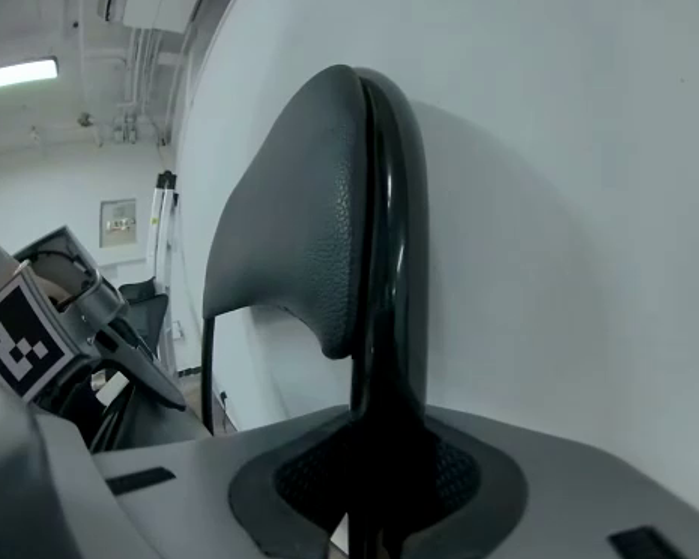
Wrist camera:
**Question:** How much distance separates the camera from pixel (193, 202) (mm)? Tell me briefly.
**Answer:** Looking through the camera, pixel (193, 202) is about 948 mm away.

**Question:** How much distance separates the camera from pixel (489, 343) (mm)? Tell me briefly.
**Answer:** Looking through the camera, pixel (489, 343) is about 119 mm away.

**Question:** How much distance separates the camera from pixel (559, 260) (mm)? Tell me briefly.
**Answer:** Looking through the camera, pixel (559, 260) is about 84 mm away.

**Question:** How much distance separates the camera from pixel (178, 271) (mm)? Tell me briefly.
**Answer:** Looking through the camera, pixel (178, 271) is about 1833 mm away.

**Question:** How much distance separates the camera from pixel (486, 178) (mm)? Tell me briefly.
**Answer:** Looking through the camera, pixel (486, 178) is about 108 mm away.

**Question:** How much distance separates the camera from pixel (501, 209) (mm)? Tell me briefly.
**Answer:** Looking through the camera, pixel (501, 209) is about 105 mm away.

